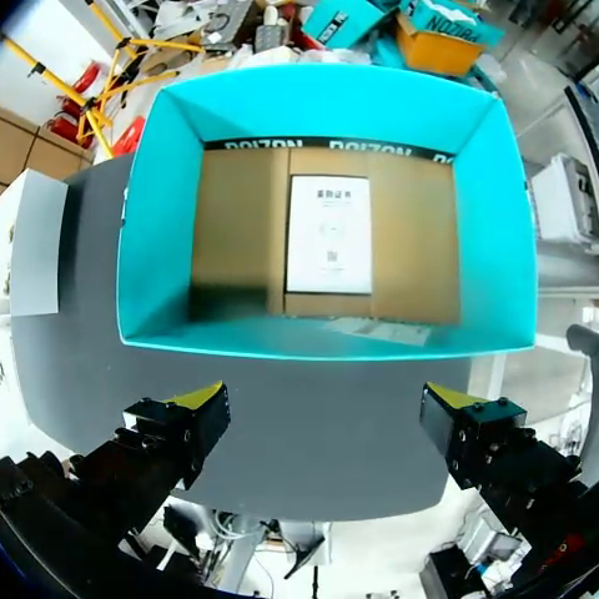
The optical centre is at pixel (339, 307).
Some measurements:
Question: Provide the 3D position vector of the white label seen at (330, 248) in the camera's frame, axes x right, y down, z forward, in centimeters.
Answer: 0.3, -6.3, 34.6

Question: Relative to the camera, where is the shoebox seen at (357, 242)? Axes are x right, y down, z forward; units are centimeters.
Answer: 4.0, -7.1, 34.6

